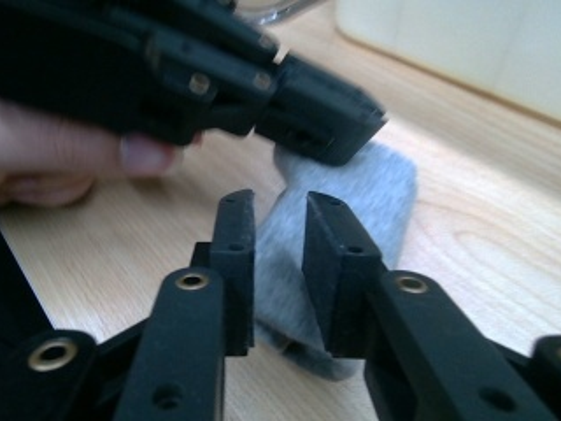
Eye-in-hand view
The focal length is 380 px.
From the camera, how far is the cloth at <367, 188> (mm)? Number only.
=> 136
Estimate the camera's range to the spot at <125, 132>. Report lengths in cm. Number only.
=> 10.7
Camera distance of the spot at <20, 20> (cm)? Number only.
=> 8.1
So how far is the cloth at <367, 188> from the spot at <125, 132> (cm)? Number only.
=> 8.2
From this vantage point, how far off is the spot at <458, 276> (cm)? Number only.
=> 14.6
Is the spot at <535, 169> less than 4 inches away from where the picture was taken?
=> No.
